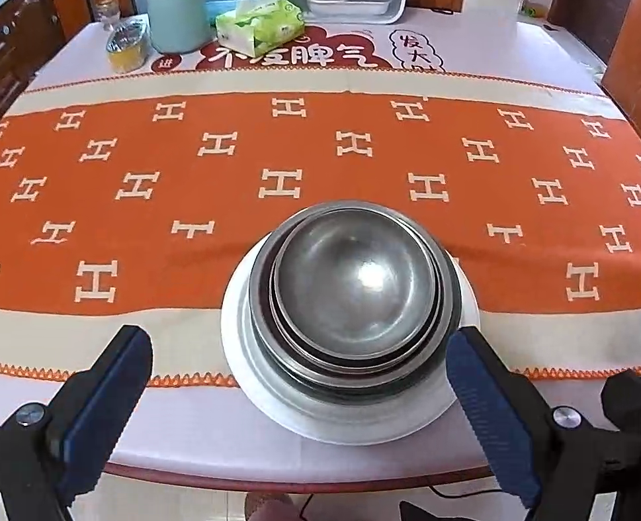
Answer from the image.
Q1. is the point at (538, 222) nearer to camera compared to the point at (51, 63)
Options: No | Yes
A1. Yes

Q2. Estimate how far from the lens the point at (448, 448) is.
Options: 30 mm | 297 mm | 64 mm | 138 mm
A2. 297 mm

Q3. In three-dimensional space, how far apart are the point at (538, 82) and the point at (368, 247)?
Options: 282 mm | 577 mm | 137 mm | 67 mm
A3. 577 mm

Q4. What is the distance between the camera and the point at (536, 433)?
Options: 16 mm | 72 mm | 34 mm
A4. 72 mm

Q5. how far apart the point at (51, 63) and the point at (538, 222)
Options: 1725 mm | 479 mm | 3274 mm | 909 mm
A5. 909 mm

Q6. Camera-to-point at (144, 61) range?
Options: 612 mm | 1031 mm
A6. 612 mm

